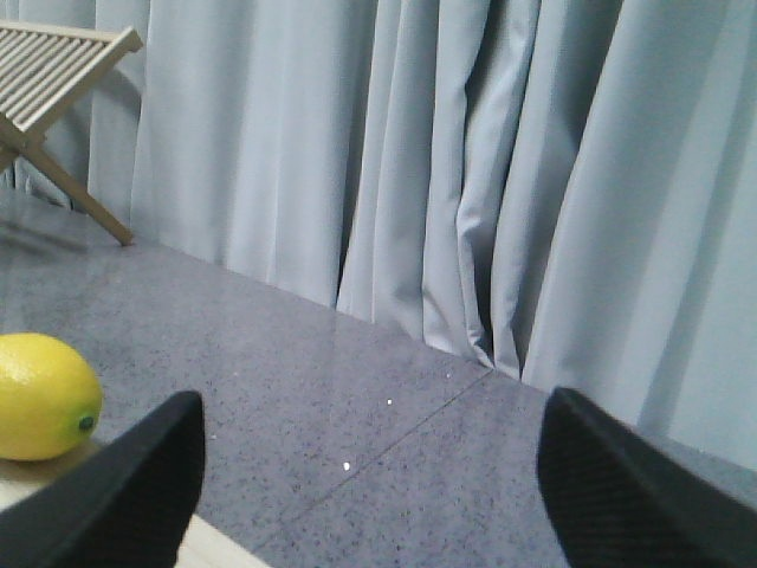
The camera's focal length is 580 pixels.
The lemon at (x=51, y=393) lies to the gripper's left.
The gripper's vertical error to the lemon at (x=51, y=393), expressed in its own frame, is 3.5 in down.
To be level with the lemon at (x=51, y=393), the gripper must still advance 6.2 in.
